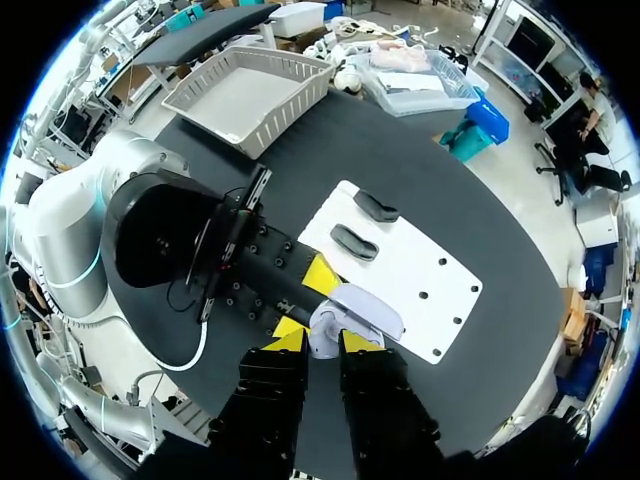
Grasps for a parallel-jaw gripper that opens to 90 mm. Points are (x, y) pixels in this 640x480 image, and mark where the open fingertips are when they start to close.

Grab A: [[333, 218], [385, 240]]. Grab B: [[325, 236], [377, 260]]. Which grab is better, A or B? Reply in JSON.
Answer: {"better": "B", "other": "slips"}

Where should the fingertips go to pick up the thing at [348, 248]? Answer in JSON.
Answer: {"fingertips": [[328, 229], [377, 260]]}

